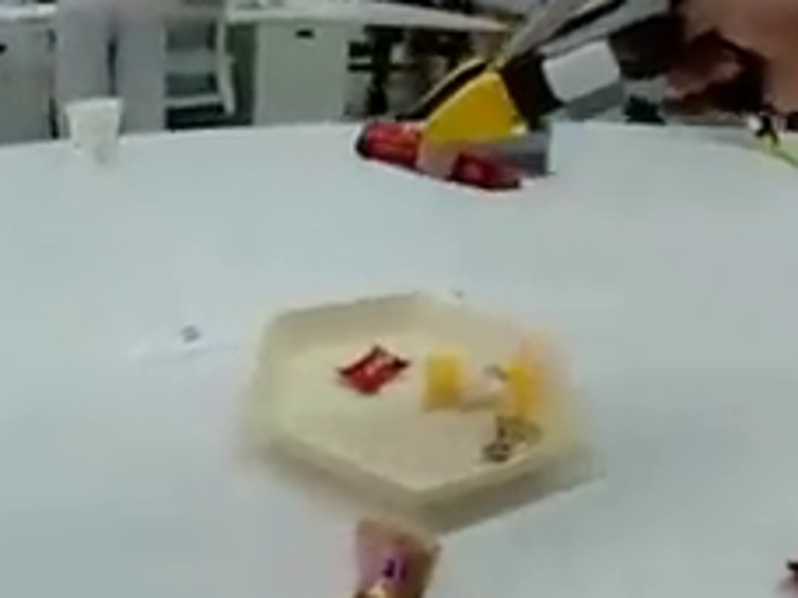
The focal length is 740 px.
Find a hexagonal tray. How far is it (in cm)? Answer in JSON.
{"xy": [397, 456], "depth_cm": 33.9}
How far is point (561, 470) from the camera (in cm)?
33.9
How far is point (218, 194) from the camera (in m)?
0.526
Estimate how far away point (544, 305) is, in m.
0.448
